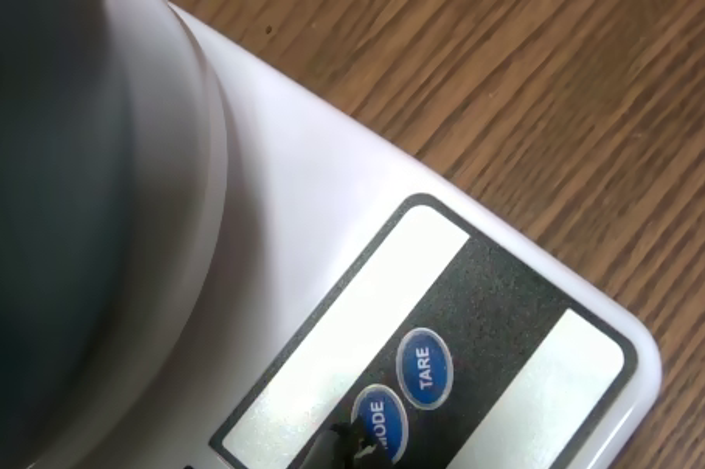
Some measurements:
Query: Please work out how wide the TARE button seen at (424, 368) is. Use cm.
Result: 1.1 cm.
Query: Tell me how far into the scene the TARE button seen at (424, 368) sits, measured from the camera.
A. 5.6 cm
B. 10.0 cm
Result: B. 10.0 cm
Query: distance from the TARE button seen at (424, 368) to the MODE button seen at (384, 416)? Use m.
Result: 0.012 m.
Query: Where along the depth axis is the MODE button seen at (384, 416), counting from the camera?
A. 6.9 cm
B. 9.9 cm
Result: B. 9.9 cm
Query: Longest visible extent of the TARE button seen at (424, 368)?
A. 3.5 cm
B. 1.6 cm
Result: B. 1.6 cm
